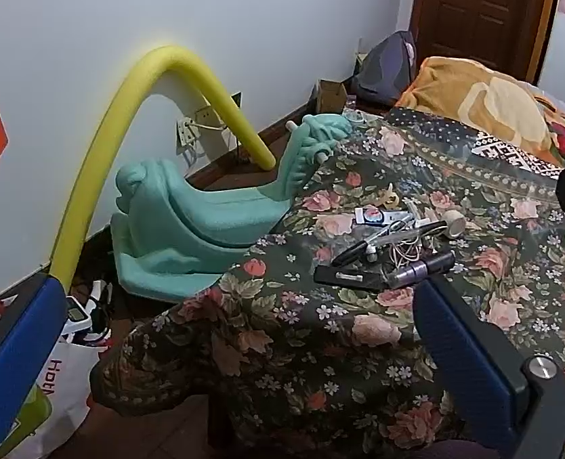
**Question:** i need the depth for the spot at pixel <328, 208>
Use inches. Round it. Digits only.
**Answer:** 23

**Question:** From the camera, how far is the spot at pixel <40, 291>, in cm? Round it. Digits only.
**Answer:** 10

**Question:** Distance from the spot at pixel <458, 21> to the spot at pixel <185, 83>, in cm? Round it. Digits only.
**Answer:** 237

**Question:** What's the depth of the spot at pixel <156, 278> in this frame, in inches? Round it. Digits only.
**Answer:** 36

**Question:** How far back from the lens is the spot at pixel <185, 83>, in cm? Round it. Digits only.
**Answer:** 109

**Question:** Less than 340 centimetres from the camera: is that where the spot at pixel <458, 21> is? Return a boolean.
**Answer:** true

